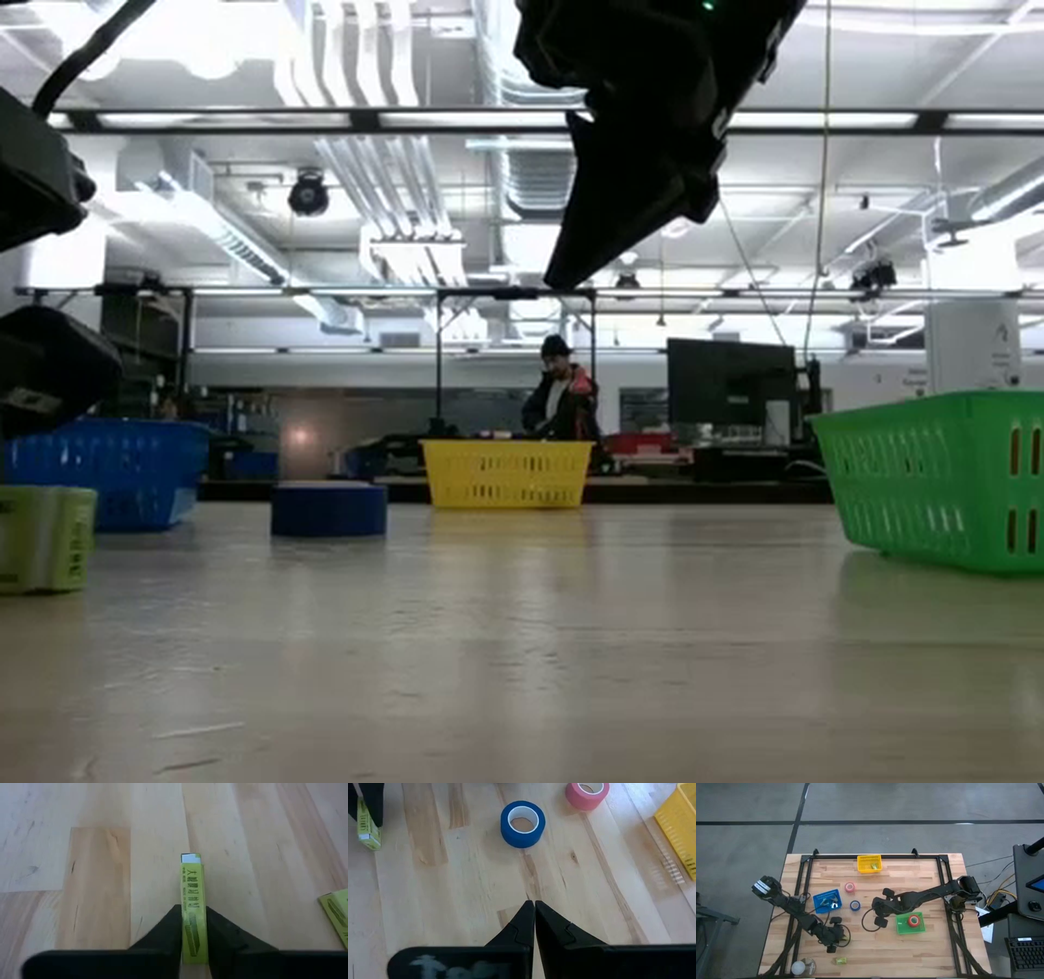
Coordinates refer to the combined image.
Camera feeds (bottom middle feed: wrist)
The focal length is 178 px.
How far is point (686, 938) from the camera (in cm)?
24.7
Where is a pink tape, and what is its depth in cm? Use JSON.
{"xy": [587, 794], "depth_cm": 26.0}
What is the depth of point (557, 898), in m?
0.240
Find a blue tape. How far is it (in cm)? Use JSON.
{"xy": [522, 823], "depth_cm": 26.3}
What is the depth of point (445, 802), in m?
0.257
